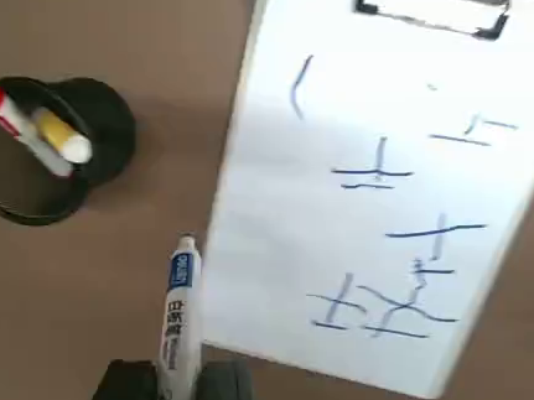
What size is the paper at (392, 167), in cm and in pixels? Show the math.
Actual size ≈ 27.6 cm
Endpoints: (342, 376), (427, 28)
Size in the image = √((427 - 342)² + (376 - 28)²) = 358 px
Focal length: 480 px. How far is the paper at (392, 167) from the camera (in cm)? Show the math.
Distance from the camera = focal length · actual size / size in the image = 480 · 27.6 / 358 = 37.0 cm
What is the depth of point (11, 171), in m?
0.304
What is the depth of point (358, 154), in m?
0.346
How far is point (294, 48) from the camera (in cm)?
32.7
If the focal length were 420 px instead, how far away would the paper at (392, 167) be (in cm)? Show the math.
Distance from the camera = focal length · actual size / size in the image = 420 · 27.6 / 358 = 32.4 cm
